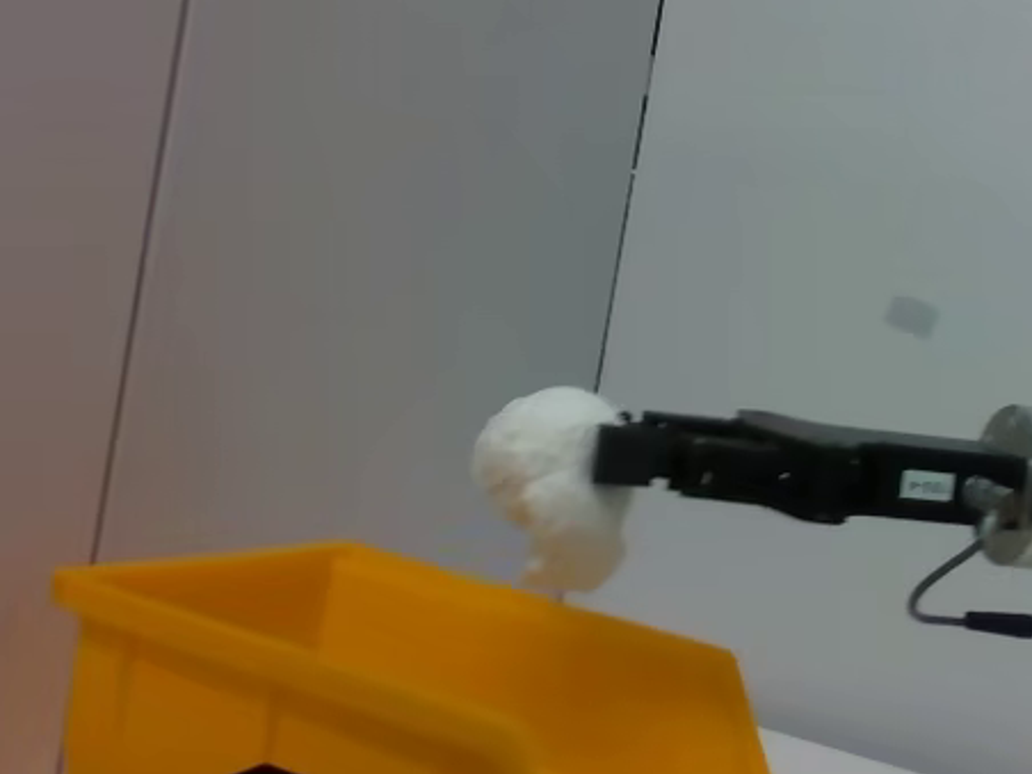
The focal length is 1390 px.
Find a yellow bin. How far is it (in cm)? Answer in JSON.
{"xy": [571, 734], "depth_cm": 51.0}
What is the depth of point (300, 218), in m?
0.607
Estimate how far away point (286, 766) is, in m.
0.411
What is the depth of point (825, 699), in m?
0.855
